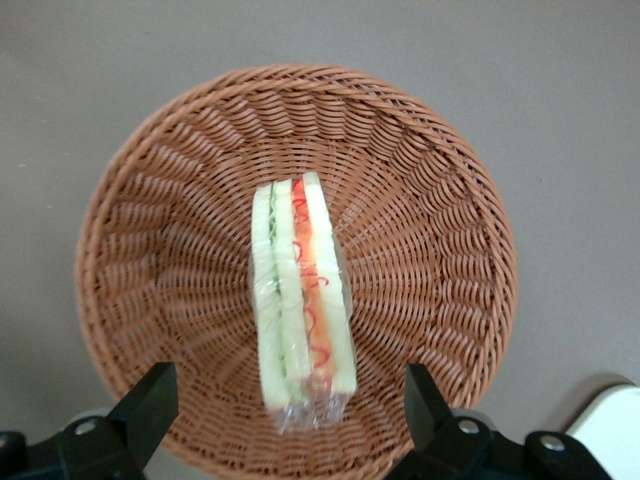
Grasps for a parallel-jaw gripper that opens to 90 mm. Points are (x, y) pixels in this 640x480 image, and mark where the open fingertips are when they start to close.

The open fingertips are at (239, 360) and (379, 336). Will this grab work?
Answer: Yes

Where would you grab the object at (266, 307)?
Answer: [[247, 339], [364, 305]]

